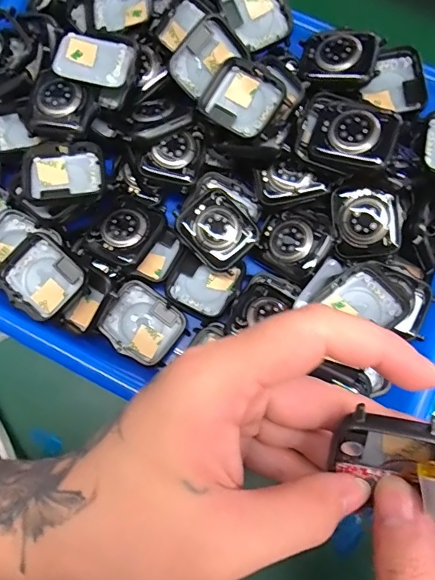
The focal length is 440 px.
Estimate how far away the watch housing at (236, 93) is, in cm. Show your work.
Edges: (264, 66), (223, 128)
True span ≈ 4.2 cm
Apparent span = √((264 − 223)² + (128 − 66)²) = 74 px
Distance from the camera = focal length × true span ÷ apparent span = 440 × 4.2 ÷ 74 = 25.0 cm
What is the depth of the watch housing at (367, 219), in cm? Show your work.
Edges: (332, 221), (403, 221)
True span ≈ 3.9 cm
Apparent span = 403 − 332 = 71 px
Distance from the camera = focal length × true span ÷ apparent span = 440 × 3.9 ÷ 71 = 24.2 cm
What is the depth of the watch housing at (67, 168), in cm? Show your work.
Edges: (21, 172), (104, 172)
True span ≈ 4.6 cm
Apparent span = 104 − 21 = 83 px
Distance from the camera = focal length × true span ÷ apparent span = 440 × 4.6 ÷ 83 = 24.4 cm
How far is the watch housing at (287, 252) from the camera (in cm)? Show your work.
Edges: (313, 210), (276, 273)
True span ≈ 4.1 cm
Apparent span = √((313 − 276)² + (273 − 210)²) = 73 px
Distance from the camera = focal length × true span ÷ apparent span = 440 × 4.1 ÷ 73 = 24.7 cm
